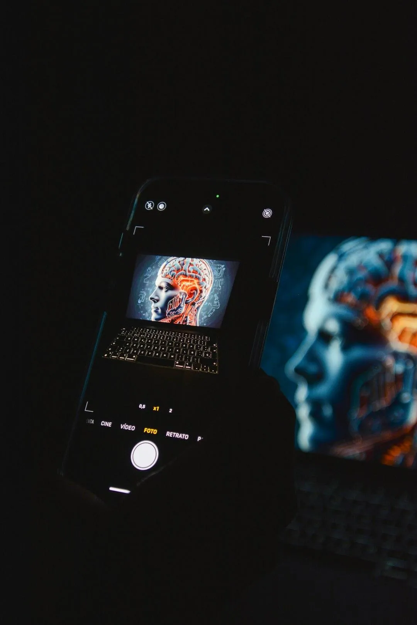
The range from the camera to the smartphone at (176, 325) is 26.8 centimetres.
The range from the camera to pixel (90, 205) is 30.2 centimetres.
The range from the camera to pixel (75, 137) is 29.3 centimetres.
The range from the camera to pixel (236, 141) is 31.4 centimetres.
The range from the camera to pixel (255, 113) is 31.0 centimetres.
